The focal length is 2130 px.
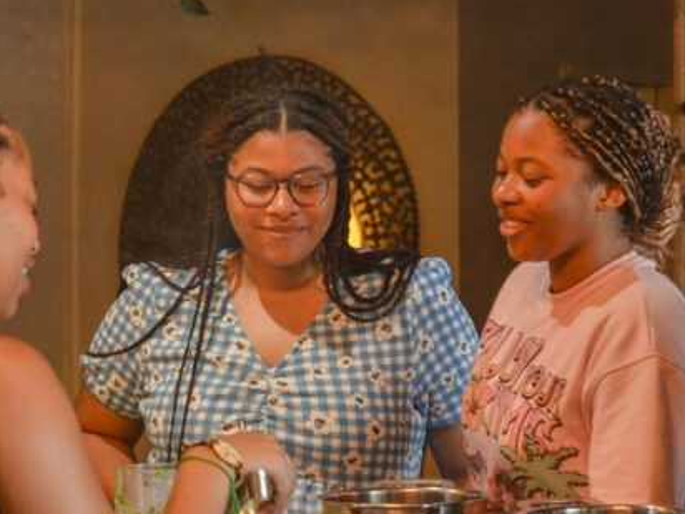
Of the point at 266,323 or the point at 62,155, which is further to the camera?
the point at 62,155

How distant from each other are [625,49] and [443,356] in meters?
4.18

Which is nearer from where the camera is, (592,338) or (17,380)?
(17,380)

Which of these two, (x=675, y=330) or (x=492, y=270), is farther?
(x=492, y=270)

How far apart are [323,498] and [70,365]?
4.60 meters

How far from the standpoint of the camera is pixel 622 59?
7318mm

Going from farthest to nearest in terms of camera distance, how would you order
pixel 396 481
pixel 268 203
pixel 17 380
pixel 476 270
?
pixel 476 270 > pixel 268 203 > pixel 396 481 > pixel 17 380

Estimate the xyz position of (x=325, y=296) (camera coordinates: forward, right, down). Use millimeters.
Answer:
(3344, -27, 62)

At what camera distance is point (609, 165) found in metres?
3.02

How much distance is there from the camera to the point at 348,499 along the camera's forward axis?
2.65 m

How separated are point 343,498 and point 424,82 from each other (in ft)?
13.7

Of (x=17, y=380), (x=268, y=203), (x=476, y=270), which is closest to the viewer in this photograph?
(x=17, y=380)

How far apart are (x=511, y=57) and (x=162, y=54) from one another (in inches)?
46.3

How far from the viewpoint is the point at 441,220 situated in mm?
6743

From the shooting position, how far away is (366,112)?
22.5ft

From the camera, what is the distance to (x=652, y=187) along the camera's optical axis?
306 centimetres

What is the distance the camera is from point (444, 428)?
3.36 metres

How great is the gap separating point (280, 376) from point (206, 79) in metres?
3.88

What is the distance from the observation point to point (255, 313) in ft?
11.0

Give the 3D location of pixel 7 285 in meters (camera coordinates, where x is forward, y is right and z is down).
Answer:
(2.06, -0.32, 0.03)

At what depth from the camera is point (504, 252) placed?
6.88 meters

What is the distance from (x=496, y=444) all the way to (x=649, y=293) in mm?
316

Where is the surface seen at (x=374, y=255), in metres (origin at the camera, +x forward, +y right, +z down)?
(3.41, 0.05, 0.00)
